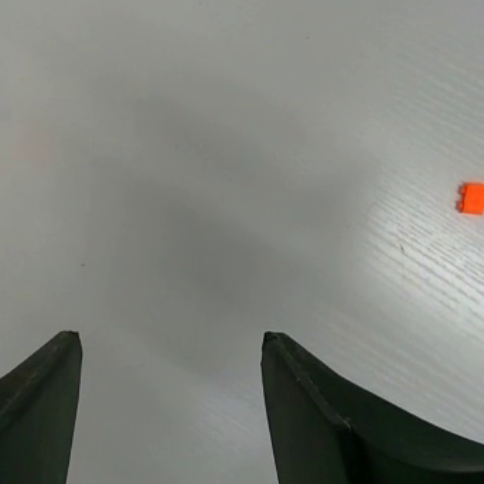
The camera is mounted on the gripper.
If the gripper slid straight sideways into the small orange brick seen at (473,193), which side of the small orange brick seen at (473,193), as the camera sees it, would not take the hit, right or left?

right

Does moving the small orange brick seen at (473,193) to the image centre require increasing its x-coordinate?

no

